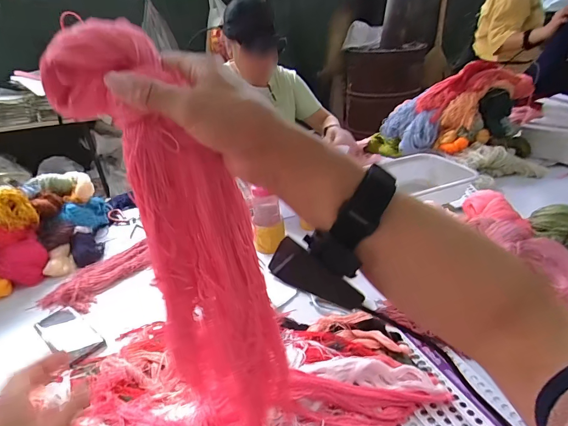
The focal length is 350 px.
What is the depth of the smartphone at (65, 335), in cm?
69.2
